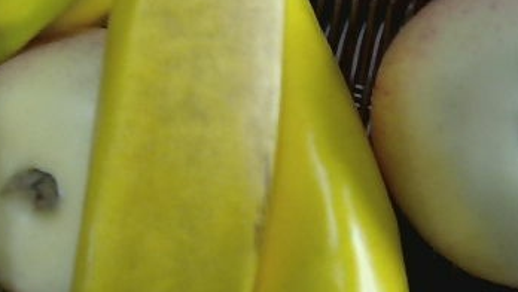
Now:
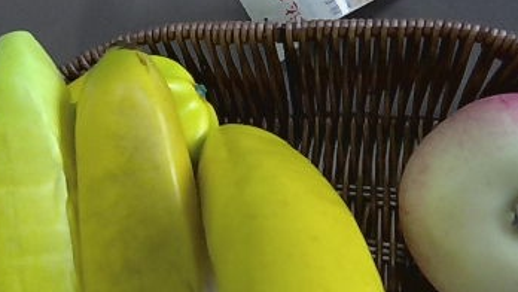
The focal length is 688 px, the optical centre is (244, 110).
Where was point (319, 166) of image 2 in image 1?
hidden
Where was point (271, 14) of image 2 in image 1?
out of view
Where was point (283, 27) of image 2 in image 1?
out of view
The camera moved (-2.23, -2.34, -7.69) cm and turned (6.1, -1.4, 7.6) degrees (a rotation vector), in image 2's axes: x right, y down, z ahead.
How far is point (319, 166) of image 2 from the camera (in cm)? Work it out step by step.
Match in image 1: hidden, so can't triangulate
Depth ≈ 30.7 cm
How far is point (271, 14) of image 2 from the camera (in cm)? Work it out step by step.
Match in image 1: out of view, so can't triangulate
Depth ≈ 32.3 cm
